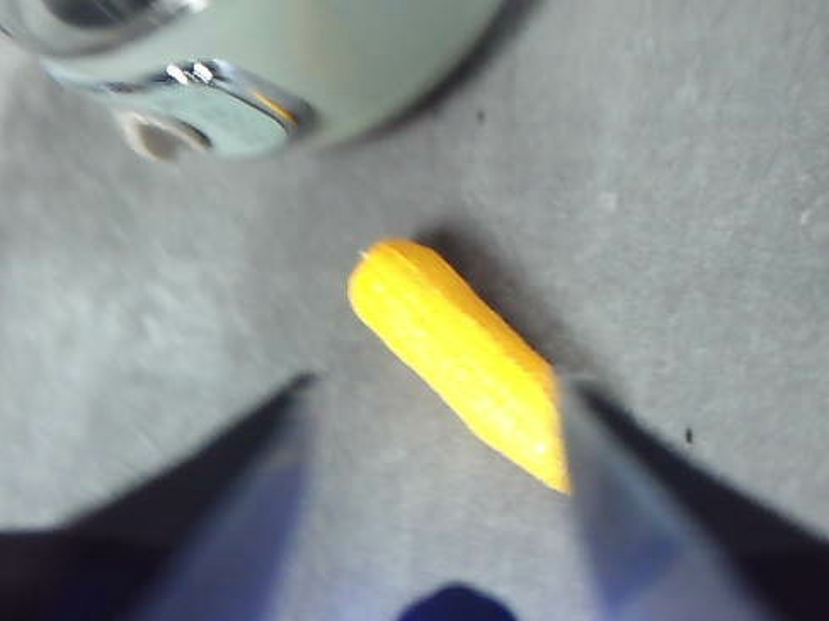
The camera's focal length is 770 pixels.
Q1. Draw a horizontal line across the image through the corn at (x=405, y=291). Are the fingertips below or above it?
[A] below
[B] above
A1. [A]

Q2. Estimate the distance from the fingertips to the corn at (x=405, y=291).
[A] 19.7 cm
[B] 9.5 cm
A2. [A]

